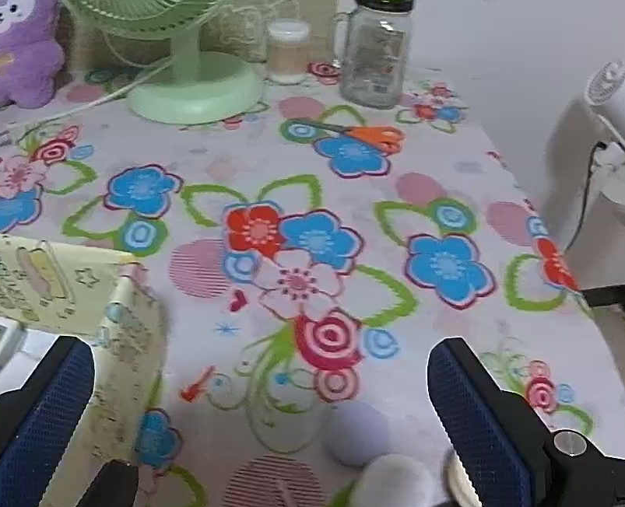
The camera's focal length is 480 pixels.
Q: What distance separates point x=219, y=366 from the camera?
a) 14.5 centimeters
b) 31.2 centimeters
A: b)
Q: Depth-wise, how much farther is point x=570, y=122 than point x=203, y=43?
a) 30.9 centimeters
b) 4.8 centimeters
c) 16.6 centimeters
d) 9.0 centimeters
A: c)
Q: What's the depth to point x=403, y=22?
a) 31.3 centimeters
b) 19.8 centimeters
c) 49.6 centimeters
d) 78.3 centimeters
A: c)
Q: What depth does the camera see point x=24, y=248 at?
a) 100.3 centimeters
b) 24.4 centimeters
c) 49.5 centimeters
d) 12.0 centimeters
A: b)
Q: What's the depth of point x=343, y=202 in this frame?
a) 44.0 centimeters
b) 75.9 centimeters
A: a)
